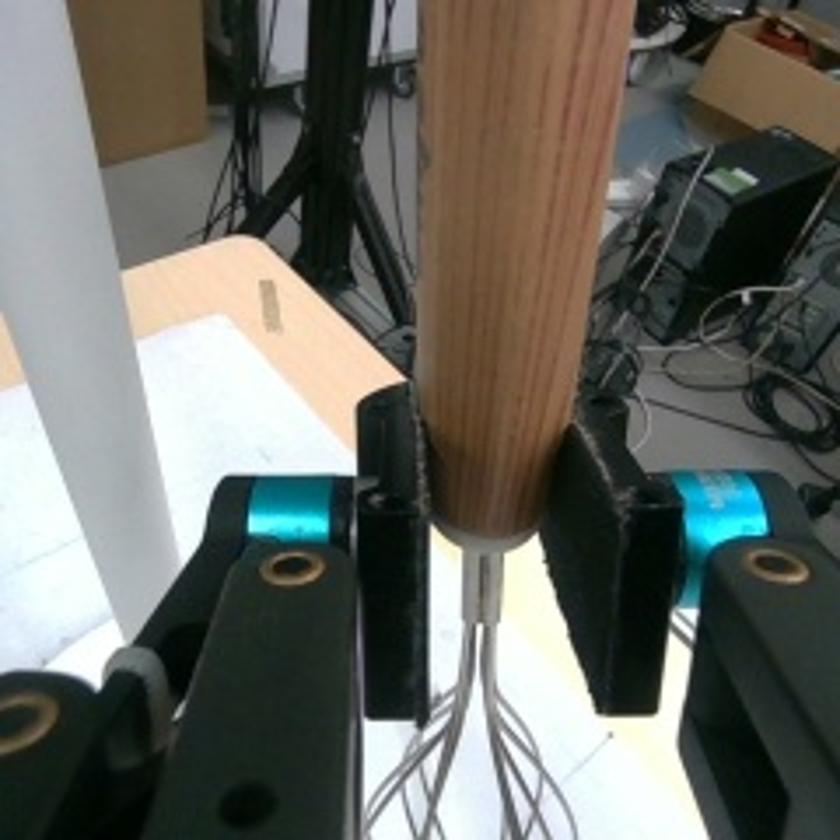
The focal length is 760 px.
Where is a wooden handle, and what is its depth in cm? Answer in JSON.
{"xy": [523, 61], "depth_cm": 7.0}
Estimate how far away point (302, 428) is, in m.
0.505
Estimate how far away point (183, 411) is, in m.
0.501
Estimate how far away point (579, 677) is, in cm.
40.9
